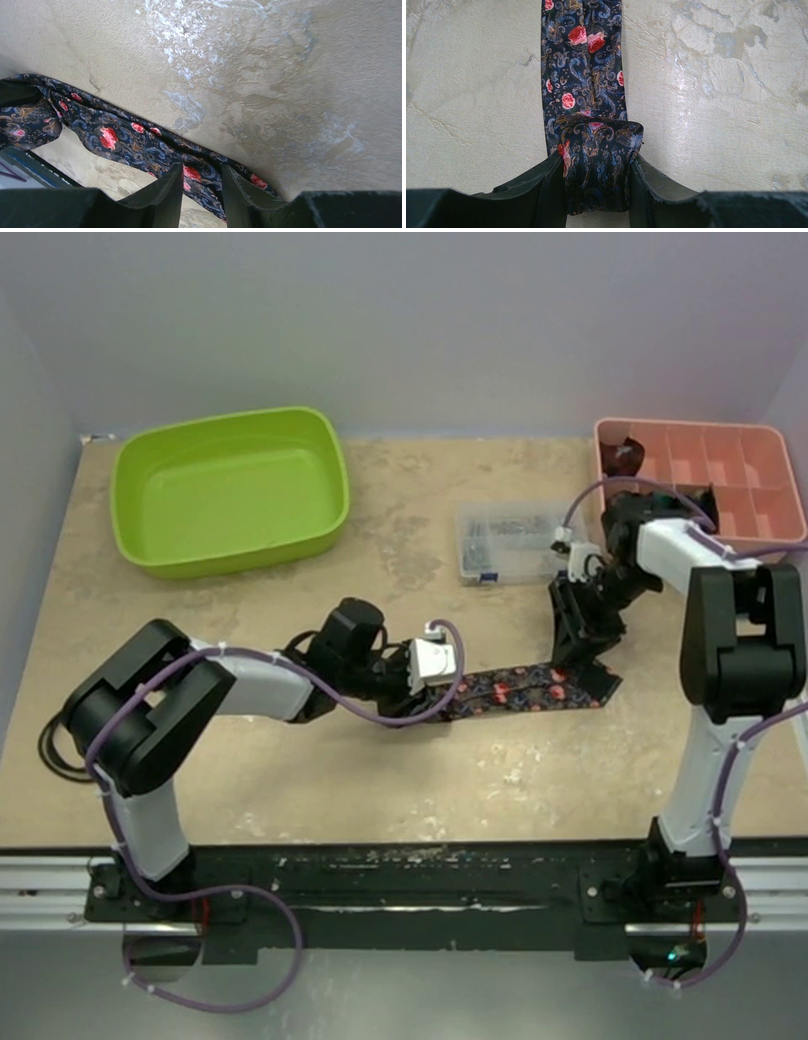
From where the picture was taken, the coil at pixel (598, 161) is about 11.0 cm away.
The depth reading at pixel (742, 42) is 17.8 cm.
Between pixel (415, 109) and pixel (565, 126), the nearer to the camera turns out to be pixel (565, 126).
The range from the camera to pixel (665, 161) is 15.9 cm.
